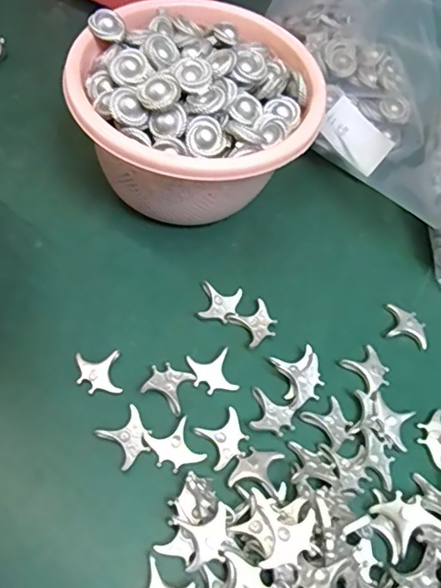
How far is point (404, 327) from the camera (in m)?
0.318
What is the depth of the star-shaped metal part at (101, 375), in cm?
29.0
